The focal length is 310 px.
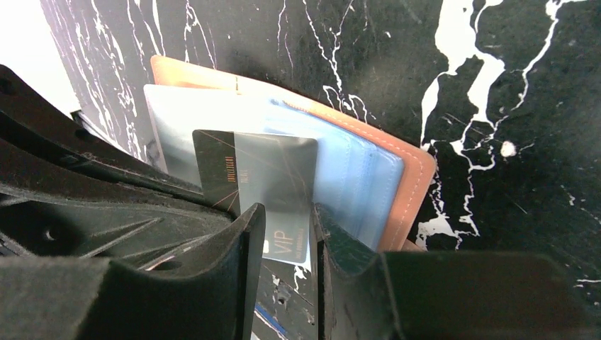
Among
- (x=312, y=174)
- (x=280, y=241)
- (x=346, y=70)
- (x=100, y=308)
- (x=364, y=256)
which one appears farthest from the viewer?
(x=280, y=241)

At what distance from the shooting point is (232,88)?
0.162 metres

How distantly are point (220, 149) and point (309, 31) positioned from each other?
0.065 metres

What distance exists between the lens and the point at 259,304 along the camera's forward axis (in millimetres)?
284

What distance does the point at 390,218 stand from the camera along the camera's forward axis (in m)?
0.122

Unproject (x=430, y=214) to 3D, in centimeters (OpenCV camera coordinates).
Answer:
(4.9, 1.6, 11.6)

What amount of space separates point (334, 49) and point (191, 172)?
0.097 m

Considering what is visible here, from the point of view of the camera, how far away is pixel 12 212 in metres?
0.122

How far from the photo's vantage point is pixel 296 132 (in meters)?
0.132

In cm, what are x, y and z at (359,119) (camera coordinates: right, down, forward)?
(2.3, -2.1, 12.2)

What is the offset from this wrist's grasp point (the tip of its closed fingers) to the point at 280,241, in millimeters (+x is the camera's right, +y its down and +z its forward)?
(-4, 20, 21)

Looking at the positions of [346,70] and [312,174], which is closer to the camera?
[346,70]

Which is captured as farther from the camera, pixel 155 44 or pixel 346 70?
pixel 155 44

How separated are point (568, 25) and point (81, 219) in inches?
7.16

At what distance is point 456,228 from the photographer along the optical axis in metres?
0.110

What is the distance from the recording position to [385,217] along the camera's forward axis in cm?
12.3

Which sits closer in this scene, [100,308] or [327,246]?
[100,308]

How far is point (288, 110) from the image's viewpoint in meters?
0.134

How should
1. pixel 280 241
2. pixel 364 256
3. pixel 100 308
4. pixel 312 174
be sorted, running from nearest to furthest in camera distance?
pixel 100 308 → pixel 364 256 → pixel 312 174 → pixel 280 241

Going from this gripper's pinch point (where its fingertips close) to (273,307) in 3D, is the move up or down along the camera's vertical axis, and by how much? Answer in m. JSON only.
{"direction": "down", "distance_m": 0.098}

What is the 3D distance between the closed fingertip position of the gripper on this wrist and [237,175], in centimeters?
2.8

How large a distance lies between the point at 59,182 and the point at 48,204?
1.7 cm

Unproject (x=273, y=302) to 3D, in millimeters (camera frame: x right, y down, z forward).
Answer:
(-24, 109, 260)

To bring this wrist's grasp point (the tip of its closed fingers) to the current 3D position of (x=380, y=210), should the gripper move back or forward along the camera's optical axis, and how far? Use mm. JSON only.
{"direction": "back", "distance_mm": 28}

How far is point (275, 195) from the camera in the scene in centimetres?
15.2

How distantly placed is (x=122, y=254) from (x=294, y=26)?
0.134 metres

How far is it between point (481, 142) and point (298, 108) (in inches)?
2.96
